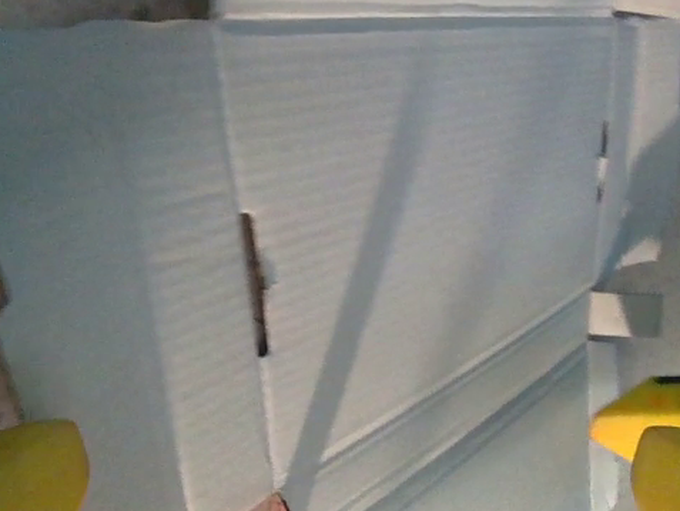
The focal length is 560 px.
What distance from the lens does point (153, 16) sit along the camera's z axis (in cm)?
11.9

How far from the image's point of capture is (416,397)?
201 millimetres

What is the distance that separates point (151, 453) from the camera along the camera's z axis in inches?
5.34

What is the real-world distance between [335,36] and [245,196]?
0.05m

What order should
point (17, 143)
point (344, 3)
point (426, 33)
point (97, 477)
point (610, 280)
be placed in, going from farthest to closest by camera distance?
point (610, 280), point (426, 33), point (344, 3), point (97, 477), point (17, 143)

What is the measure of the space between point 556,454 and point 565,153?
15.5cm

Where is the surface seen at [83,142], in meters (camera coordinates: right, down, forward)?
(-0.053, -0.023, 0.114)

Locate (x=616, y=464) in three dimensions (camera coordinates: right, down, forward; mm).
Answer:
(175, 132, 347)

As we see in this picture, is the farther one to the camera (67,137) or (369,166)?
(369,166)

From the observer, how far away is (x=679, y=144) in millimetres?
335

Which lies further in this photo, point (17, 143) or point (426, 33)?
point (426, 33)

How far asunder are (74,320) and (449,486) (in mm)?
167

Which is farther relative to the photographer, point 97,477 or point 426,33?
point 426,33

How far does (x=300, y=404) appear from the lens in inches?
6.49

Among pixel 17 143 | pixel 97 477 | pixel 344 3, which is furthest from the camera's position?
pixel 344 3

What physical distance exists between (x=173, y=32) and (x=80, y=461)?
0.292 feet

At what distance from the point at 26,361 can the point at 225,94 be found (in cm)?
7.3

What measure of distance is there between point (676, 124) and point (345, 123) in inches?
10.41

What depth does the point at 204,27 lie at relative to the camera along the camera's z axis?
127mm

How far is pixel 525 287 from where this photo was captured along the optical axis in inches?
9.42

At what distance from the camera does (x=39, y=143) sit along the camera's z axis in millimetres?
109

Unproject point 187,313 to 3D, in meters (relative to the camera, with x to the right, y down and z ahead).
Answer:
(-0.037, 0.014, 0.136)

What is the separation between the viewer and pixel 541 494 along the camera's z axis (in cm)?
28.3
